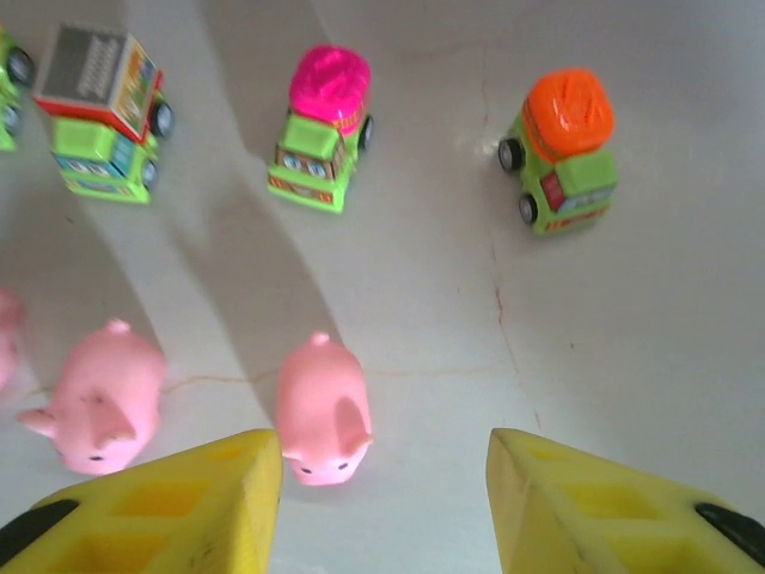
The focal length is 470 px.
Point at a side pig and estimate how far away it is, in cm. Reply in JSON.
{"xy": [102, 396], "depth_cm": 14.3}
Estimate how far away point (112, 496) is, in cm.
6.5
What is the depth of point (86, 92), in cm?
14.9
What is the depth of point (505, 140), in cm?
17.9
